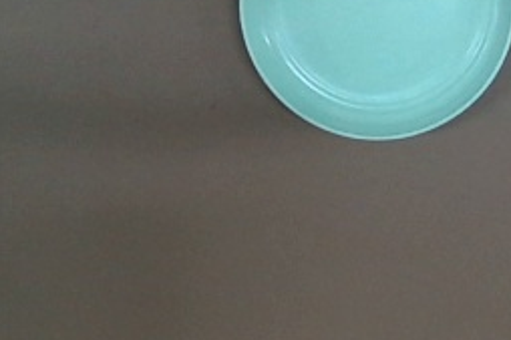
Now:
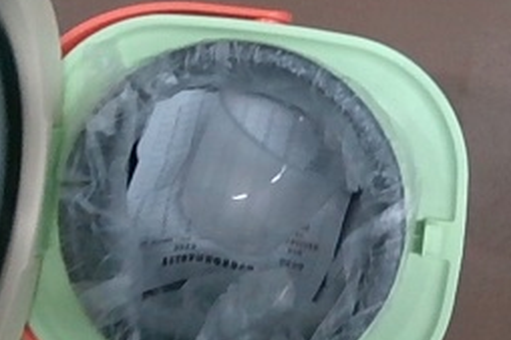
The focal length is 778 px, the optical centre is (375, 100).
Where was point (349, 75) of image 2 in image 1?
out of view
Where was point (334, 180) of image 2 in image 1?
out of view
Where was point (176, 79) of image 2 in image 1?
out of view
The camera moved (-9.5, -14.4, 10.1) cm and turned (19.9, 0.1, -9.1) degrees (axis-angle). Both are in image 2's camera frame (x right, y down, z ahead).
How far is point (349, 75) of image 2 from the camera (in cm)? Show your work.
In image 1: out of view, so can't triangulate
Depth by eye ~ 31.2 cm
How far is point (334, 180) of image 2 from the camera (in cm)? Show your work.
In image 1: out of view, so can't triangulate
Depth by eye ~ 31.2 cm
